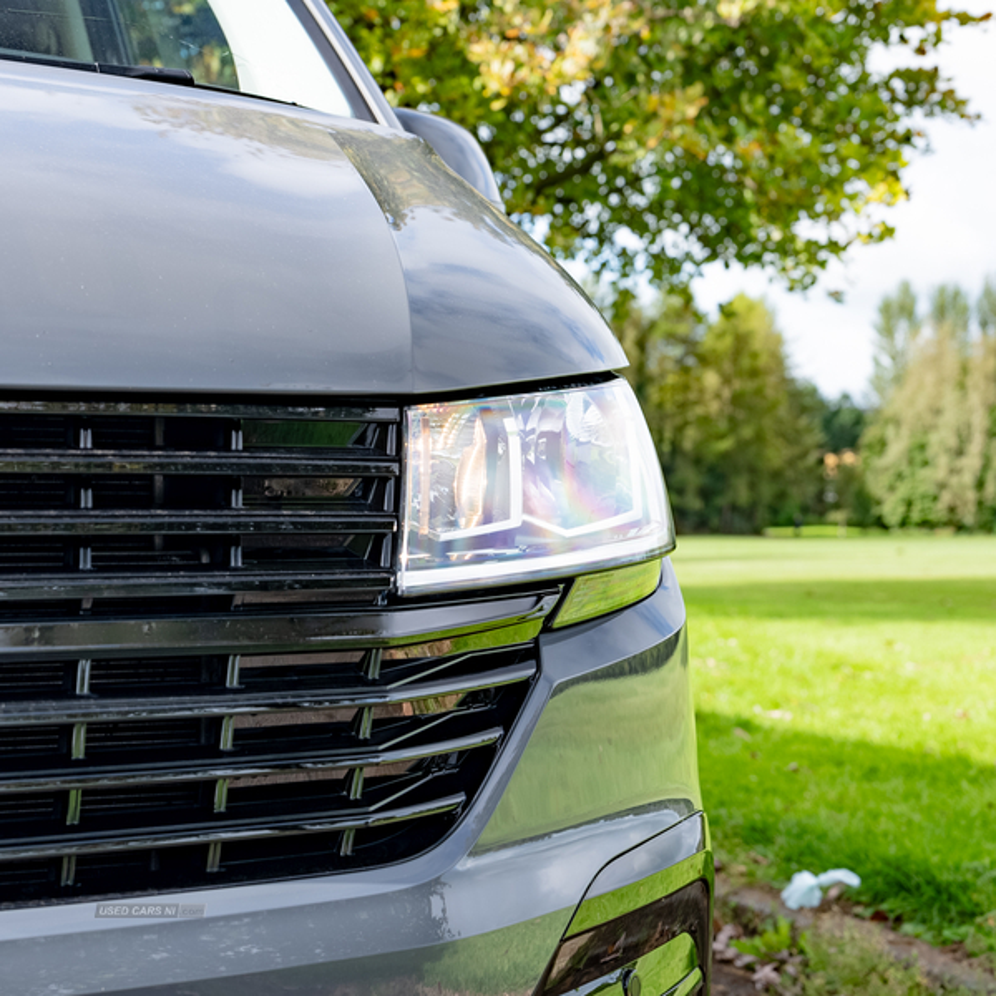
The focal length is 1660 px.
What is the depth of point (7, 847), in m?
2.13
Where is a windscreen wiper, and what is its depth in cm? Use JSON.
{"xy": [148, 73], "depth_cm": 291.6}
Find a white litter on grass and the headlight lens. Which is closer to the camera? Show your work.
White litter on grass: at (815, 887), depth ≈ 391.4 cm
Headlight lens: at (530, 487), depth ≈ 237.4 cm
Comparison: 237.4 < 391.4
Answer: headlight lens
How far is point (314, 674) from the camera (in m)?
2.25
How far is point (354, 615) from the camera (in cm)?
225.0
